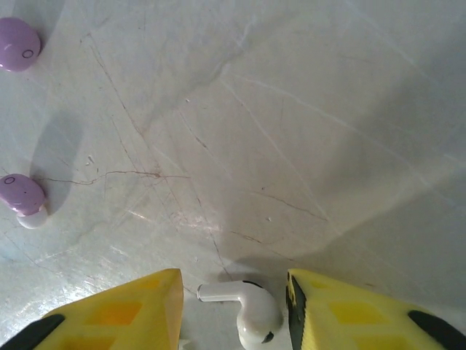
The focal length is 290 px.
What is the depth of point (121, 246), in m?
0.125
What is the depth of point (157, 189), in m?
0.110
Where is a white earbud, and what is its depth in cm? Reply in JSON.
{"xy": [259, 320], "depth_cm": 9.1}
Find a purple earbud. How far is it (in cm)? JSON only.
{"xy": [20, 41], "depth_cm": 10.9}
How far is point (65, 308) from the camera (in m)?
0.066
